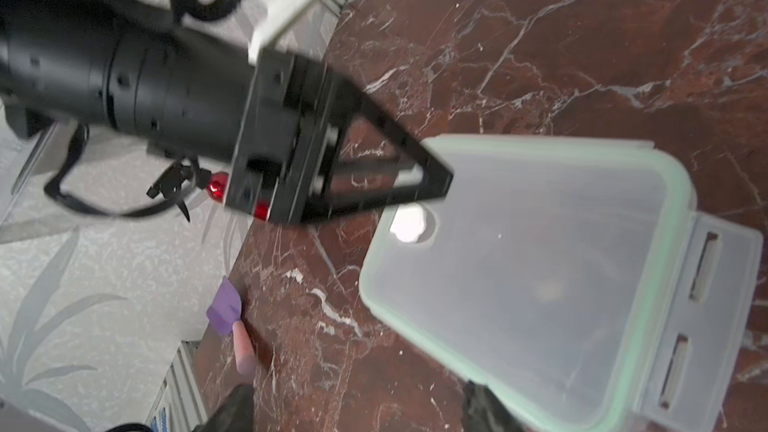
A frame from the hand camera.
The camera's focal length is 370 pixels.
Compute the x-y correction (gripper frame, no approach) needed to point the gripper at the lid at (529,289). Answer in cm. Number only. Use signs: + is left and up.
-9.5, -5.3

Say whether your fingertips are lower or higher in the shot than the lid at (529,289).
lower

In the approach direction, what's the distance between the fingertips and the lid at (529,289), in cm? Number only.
10.1

